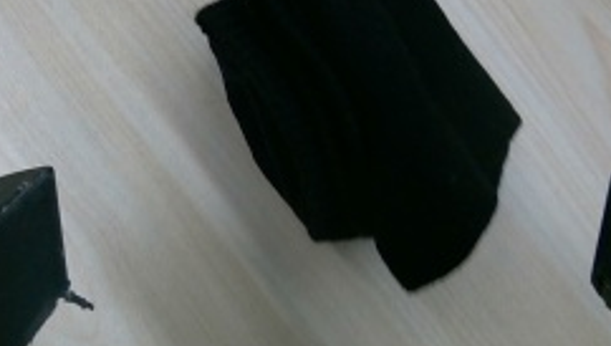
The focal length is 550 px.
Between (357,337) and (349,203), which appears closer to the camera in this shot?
(349,203)

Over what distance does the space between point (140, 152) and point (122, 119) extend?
0.46 inches

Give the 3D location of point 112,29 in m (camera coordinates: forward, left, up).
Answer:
(0.171, 0.062, 0.046)

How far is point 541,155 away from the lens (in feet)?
0.631

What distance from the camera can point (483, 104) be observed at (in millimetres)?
177

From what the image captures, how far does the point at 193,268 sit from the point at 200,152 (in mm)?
36

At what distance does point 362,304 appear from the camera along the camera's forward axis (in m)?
0.176

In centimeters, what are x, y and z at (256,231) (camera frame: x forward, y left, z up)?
(17.3, 1.6, -1.8)

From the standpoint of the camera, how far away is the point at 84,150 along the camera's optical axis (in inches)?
6.53

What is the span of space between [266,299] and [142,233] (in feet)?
0.141

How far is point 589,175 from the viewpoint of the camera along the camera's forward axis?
0.195 meters

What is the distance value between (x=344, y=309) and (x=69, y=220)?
89mm

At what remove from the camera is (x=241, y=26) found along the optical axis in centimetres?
15.0

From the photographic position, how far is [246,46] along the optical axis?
14.9cm

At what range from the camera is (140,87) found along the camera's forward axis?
0.560ft

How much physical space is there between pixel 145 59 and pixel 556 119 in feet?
0.465

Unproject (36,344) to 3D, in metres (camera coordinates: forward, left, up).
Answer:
(0.158, 0.079, -0.050)

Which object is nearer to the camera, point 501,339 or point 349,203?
point 349,203

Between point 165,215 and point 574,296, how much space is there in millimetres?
138

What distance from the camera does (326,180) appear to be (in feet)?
0.491
